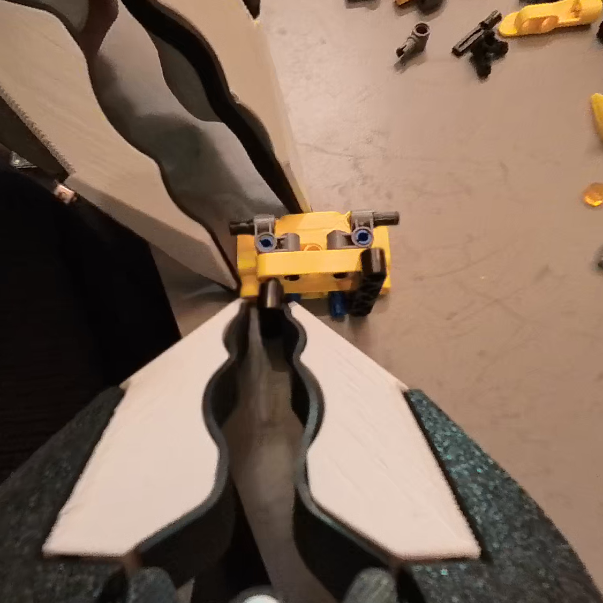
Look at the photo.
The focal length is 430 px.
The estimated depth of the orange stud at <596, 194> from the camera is 177 mm.
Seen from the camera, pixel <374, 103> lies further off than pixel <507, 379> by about 43 mm.
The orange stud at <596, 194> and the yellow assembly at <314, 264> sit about 115 mm from each other.
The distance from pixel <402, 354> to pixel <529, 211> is 76 mm.
